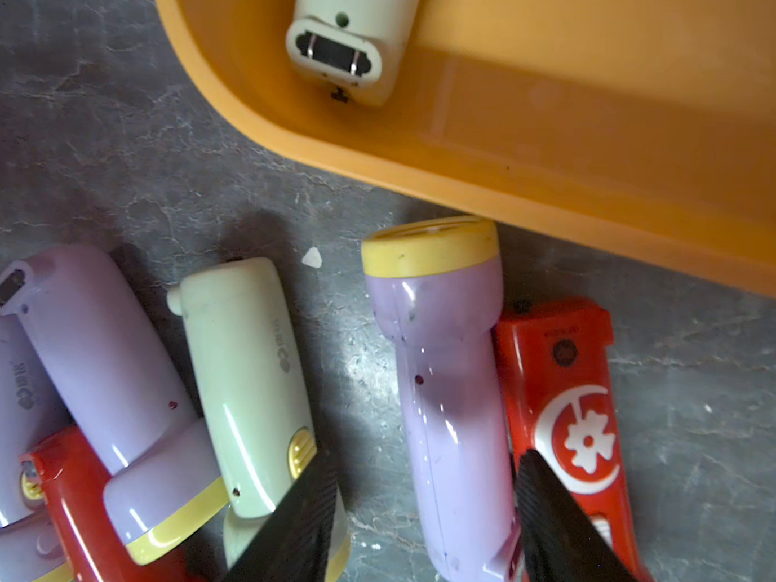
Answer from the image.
How far does the arm still need to advance before the fingertips are even with the orange tray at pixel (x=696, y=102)? Answer in centimetres. Answer: approximately 7 cm
quick check: the orange tray left or right of the tool tip Answer: right
What's the vertical misalignment between the gripper heading and the orange tray, seen in the wrist cam? Answer in centimetres. Answer: 8 cm up
